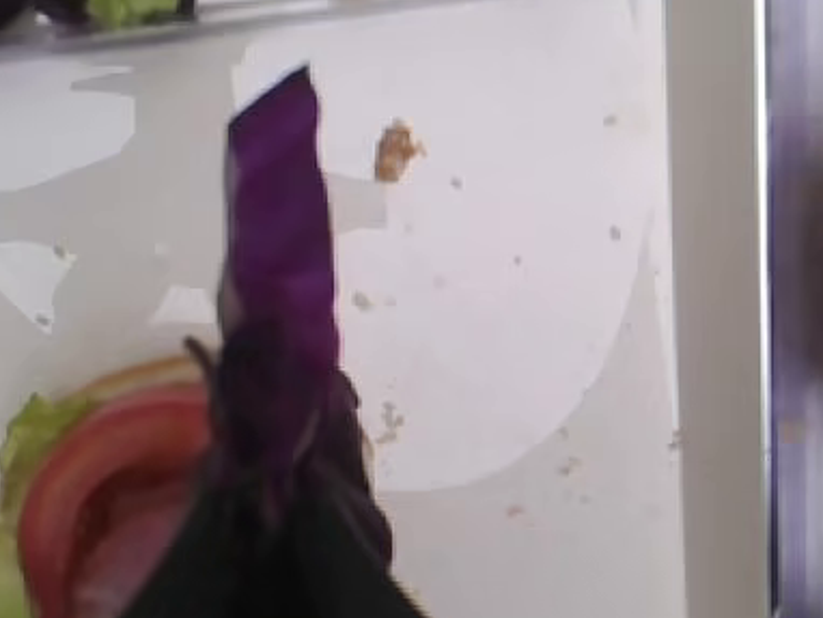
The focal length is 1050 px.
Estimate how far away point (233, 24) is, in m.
0.220
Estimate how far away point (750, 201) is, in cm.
22.5
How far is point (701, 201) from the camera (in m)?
0.234
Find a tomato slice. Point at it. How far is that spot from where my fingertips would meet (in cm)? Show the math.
Where the fingertips would meet: pixel (270, 568), depth: about 12.1 cm
Tomato slice: pixel (108, 502), depth: about 21.2 cm
Ahead = object depth - fingertip depth = 21.2 - 12.1 = 9.1 cm
Right of the fingertips: about -3.2 cm
Down from the fingertips: about 0.8 cm
Total distance = sqrt(ahead^2 + right^2 + down^2) = sqrt(9.1^2 + (-3.2)^2 + 0.8^2) = 9.7 cm
